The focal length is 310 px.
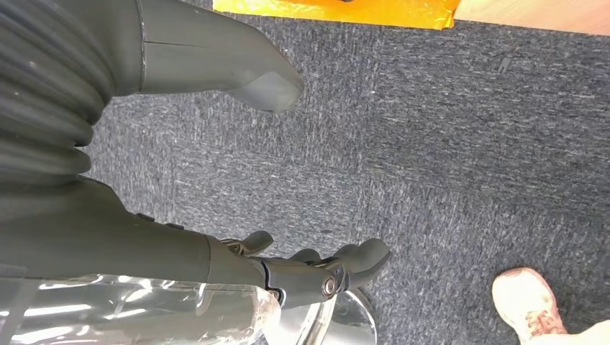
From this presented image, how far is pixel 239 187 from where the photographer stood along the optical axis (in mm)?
808

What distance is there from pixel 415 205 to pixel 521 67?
325mm

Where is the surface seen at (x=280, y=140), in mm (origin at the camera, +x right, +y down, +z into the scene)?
(-56, -86, 739)

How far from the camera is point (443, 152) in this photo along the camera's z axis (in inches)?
24.92

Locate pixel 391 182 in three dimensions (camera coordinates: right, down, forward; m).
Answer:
(0.193, 0.014, 0.682)

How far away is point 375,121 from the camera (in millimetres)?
660

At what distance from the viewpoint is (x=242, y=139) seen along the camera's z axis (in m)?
0.77

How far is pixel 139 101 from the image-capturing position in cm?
84.0

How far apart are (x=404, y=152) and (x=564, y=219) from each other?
0.33 meters

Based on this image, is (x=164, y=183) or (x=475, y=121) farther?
(x=164, y=183)

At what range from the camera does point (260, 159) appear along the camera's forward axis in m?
0.77

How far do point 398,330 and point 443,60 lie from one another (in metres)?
0.63

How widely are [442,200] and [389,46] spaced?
0.34 meters

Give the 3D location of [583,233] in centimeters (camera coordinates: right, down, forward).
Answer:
(53.9, 11.0, 59.2)

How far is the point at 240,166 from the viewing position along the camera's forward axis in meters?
0.79

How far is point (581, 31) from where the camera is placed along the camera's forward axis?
1.714 ft

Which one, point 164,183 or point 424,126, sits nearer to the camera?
point 424,126

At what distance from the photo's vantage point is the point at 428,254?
0.70m

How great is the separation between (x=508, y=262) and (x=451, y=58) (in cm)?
43.9

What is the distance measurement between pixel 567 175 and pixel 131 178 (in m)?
1.06

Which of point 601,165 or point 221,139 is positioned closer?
point 601,165
